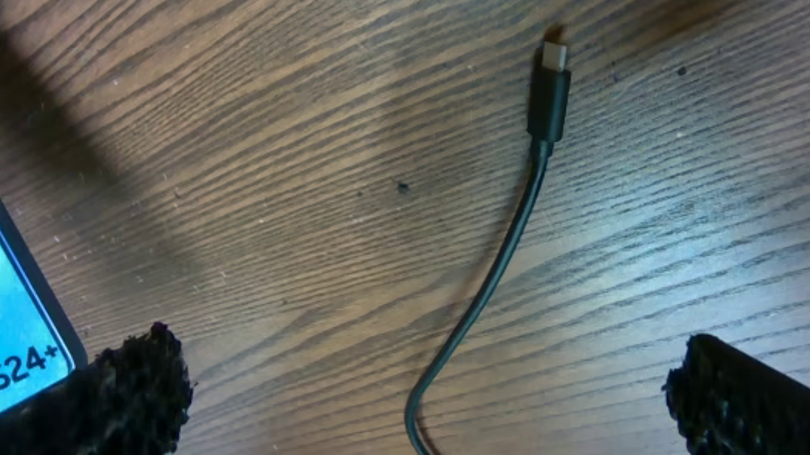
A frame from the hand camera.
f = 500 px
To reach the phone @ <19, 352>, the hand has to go left.
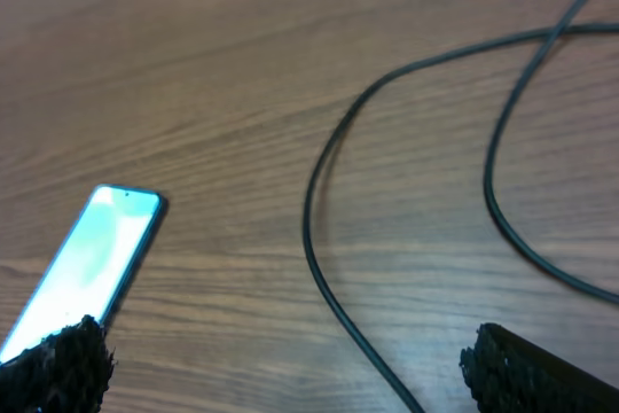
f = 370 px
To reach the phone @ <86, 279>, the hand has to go left.
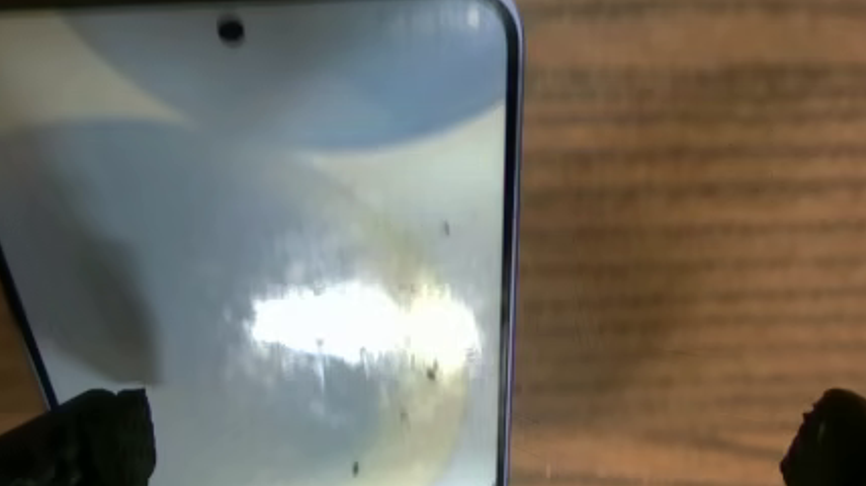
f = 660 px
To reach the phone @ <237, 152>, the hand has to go left.
